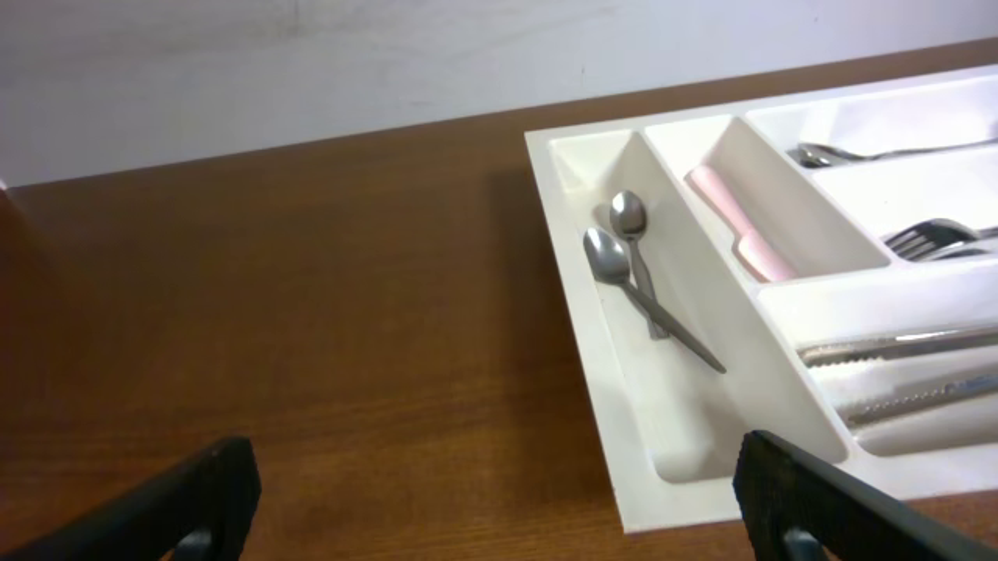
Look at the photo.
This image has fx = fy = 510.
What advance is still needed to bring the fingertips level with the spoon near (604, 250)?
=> Around 245 mm to go.
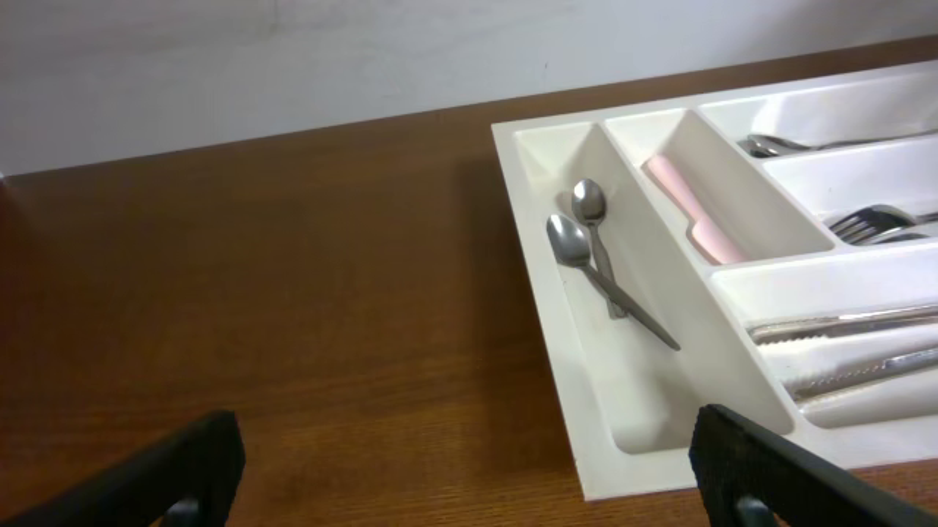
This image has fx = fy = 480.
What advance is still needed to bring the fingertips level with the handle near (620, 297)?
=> Around 199 mm to go.
